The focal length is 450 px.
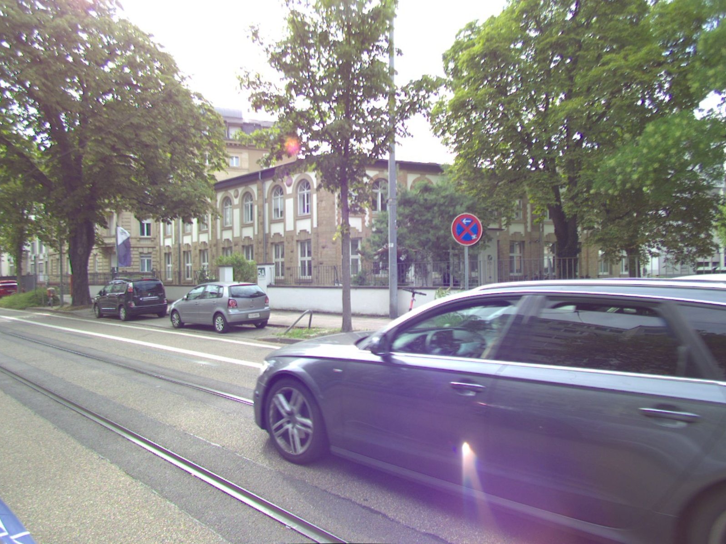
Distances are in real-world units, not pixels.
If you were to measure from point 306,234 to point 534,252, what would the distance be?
15.5 meters

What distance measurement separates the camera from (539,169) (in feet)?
72.5

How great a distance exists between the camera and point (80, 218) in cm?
2124

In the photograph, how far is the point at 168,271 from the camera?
123 feet

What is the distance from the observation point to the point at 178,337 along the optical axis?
12060 millimetres

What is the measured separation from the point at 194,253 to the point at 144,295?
58.6ft

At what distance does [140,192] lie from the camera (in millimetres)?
19969

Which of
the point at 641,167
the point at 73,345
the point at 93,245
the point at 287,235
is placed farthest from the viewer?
the point at 287,235

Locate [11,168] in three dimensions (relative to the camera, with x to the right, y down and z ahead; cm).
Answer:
(-1771, -505, 2196)

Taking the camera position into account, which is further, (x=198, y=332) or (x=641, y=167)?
(x=641, y=167)

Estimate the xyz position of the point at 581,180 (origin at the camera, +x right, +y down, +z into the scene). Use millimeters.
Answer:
(8580, -3531, 18257)

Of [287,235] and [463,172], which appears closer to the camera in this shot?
[463,172]

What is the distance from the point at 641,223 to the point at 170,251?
1279 inches

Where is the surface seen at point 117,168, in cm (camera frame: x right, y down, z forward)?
(-1174, -479, 2106)

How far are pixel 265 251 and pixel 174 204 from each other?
9.62 metres

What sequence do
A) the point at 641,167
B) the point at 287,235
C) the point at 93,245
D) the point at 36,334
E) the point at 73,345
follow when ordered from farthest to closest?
the point at 287,235, the point at 93,245, the point at 641,167, the point at 36,334, the point at 73,345

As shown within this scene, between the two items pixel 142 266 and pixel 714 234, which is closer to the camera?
pixel 714 234

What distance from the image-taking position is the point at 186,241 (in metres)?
35.1

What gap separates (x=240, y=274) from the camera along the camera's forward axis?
21.8 meters

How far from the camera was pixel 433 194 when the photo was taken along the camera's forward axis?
2078 cm

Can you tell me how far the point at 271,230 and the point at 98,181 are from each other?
10.6m

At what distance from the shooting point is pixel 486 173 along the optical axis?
2423 cm

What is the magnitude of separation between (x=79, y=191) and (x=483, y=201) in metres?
18.9
